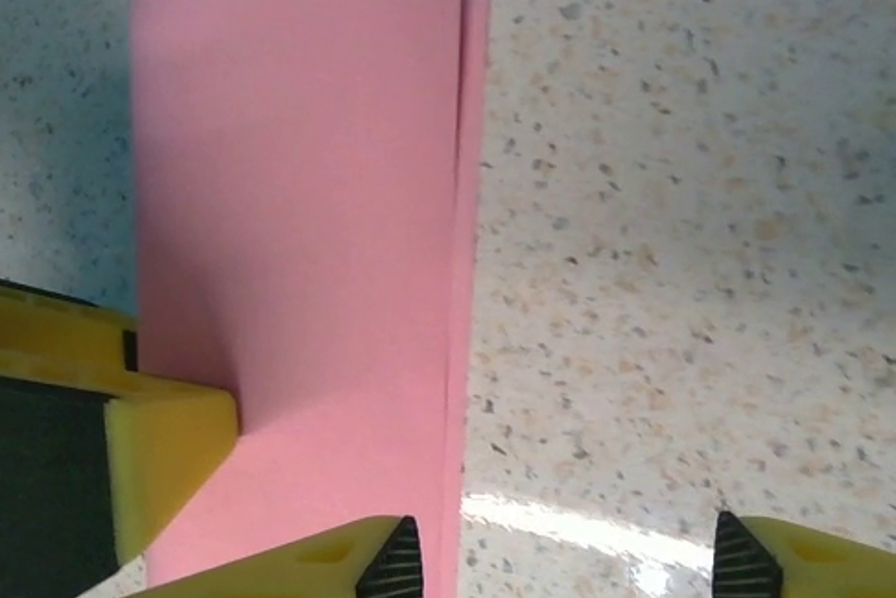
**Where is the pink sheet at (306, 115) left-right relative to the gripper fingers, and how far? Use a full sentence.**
The lateral shift required before the jaws line up with the pink sheet is 2.3 inches left.

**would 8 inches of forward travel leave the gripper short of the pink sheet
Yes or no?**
no

